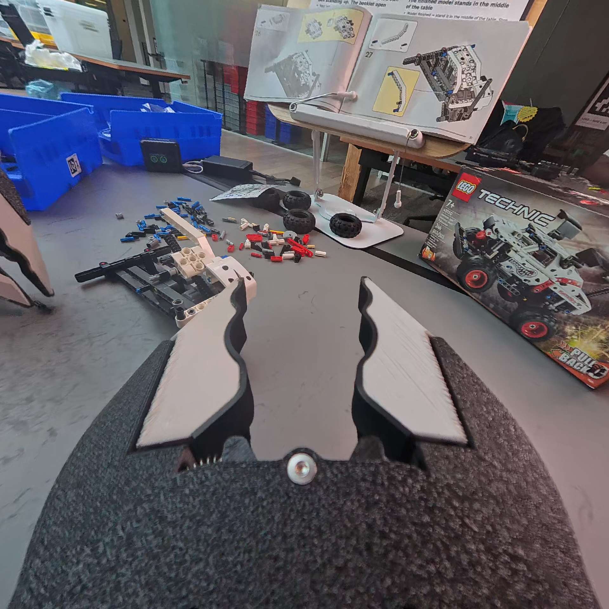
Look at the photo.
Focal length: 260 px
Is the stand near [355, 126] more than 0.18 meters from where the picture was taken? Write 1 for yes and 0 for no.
1
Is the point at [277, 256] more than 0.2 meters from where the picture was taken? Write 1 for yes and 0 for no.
1
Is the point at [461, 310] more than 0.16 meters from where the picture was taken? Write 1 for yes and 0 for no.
1
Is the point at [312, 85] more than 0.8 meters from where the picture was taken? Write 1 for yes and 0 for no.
0
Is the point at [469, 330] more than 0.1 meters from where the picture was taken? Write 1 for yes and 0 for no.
1
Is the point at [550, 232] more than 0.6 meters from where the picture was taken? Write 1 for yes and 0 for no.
0
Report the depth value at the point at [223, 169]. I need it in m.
0.599 meters.
